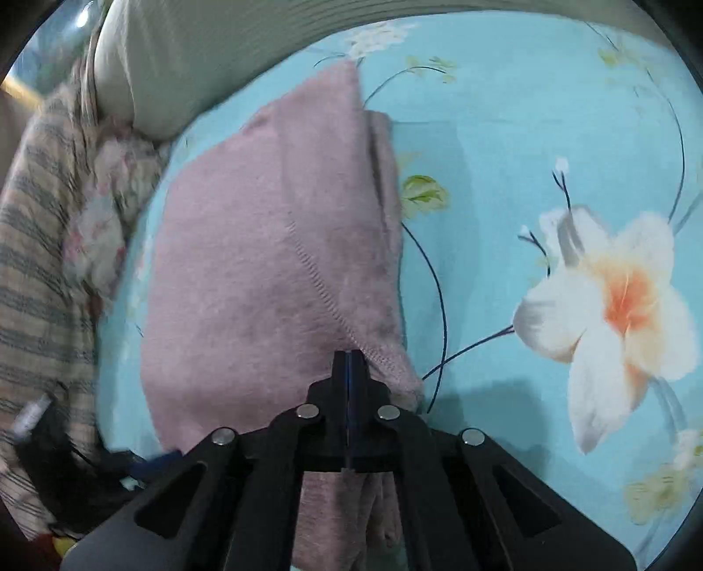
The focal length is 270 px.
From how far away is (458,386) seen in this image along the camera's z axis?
10.9cm

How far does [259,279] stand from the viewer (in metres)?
0.139

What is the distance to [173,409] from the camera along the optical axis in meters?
0.155

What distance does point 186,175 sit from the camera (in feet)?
0.680

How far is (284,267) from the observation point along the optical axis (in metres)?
0.134

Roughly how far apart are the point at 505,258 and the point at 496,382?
5.5 centimetres

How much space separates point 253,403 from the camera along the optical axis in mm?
128

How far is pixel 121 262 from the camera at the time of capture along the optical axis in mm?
430

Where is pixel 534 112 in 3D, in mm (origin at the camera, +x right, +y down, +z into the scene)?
(108, -106, 104)

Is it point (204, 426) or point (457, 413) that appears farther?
point (204, 426)

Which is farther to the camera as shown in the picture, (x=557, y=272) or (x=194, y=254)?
(x=194, y=254)

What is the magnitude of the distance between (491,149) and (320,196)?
0.321 feet

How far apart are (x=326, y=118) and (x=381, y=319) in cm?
12.7

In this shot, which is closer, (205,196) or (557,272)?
(557,272)

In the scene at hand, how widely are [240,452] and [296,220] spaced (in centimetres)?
11.1

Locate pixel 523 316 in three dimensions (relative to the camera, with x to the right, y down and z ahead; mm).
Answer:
(75, 10, 100)

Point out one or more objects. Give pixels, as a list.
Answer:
- grey-green pillow (198,57)
- flowered cloth (101,211)
- striped cloth (40,272)

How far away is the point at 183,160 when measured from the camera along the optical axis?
32.8 cm
